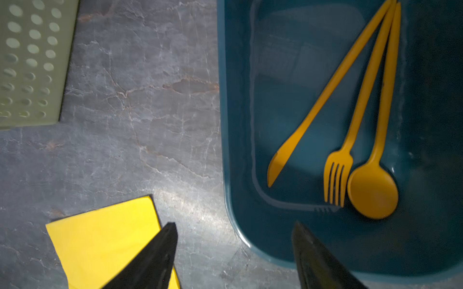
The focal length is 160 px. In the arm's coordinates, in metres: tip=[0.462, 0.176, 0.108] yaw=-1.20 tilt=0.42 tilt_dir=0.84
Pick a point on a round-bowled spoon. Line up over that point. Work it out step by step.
Round-bowled spoon: pixel (372, 188)
Where the gripper would land: (241, 201)
Gap right in the image ≈ 0.116 m
Gap up in the image ≈ 0.001 m
Image right, in the arm's axes = (cos(yaw), sin(yaw)) = (cos(-1.20), sin(-1.20)) = (0.362, -0.932)
Image up, in the arm's axes = (-sin(yaw), cos(yaw)) = (0.932, 0.362)
Move = gap right * image right + gap up * image up = 0.116 * (0.362, -0.932) + 0.001 * (0.932, 0.362) = (0.043, -0.108) m
Target = tip + move = (0.462, 0.176) + (0.043, -0.108) = (0.505, 0.068) m
Length of the move = sqrt(0.043^2 + (-0.108)^2) = 0.116 m
Lined up before the move (within 0.02 m)? 0.116 >= 0.02, so no
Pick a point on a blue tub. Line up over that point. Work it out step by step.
Blue tub: pixel (285, 41)
Where the gripper would land: (241, 201)
Gap right in the image ≈ 0.036 m
Gap up in the image ≈ 0.135 m
Image right, in the arm's axes = (cos(yaw), sin(yaw)) = (cos(-1.20), sin(-1.20)) = (0.362, -0.932)
Image up, in the arm's axes = (-sin(yaw), cos(yaw)) = (0.932, 0.362)
Move = gap right * image right + gap up * image up = 0.036 * (0.362, -0.932) + 0.135 * (0.932, 0.362) = (0.139, 0.015) m
Target = tip + move = (0.462, 0.176) + (0.139, 0.015) = (0.601, 0.191) m
Length of the move = sqrt(0.139^2 + 0.015^2) = 0.140 m
Lined up before the move (within 0.02 m)? 0.140 >= 0.02, so no
